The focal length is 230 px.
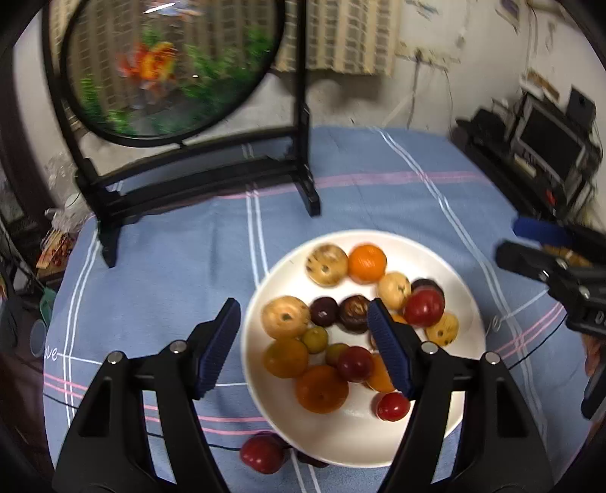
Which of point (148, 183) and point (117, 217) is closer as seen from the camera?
point (117, 217)

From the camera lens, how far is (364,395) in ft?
0.589

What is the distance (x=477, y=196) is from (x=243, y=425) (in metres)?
0.511

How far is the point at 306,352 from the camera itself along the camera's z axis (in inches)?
7.17

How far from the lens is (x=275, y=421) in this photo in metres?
0.145

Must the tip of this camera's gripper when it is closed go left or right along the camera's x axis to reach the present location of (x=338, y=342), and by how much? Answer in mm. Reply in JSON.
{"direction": "right", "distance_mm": 36}

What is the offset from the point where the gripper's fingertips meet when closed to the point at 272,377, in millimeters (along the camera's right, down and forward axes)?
(-27, 89, 52)

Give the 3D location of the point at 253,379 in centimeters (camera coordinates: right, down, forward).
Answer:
(-4.2, 11.7, 16.8)

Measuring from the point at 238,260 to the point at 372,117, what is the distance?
978mm

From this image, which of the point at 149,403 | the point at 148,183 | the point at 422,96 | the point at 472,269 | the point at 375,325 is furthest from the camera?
the point at 422,96

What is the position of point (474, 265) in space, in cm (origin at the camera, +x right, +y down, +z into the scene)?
(24.7, 3.6, 26.5)

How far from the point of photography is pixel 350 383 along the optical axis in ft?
0.615

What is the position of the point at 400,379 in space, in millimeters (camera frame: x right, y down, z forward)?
(36, 52, 70)

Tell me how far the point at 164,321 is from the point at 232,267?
0.354ft

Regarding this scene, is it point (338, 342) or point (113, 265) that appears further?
point (113, 265)

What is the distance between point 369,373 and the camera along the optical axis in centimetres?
16.0

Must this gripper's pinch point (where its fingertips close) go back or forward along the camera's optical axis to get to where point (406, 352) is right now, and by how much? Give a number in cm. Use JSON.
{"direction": "back", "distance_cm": 5.7}

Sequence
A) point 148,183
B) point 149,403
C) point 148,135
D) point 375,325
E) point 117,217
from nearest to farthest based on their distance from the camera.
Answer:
1. point 375,325
2. point 149,403
3. point 148,135
4. point 117,217
5. point 148,183

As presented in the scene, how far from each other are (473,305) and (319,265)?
188mm

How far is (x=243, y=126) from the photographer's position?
894 mm

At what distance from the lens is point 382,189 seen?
0.361 meters

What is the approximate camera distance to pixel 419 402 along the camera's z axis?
4.9 centimetres

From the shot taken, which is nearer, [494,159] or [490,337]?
[490,337]

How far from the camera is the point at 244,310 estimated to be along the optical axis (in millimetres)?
239

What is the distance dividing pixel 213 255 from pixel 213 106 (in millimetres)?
192

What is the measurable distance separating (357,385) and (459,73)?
4.440ft

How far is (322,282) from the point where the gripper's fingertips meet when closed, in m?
0.113
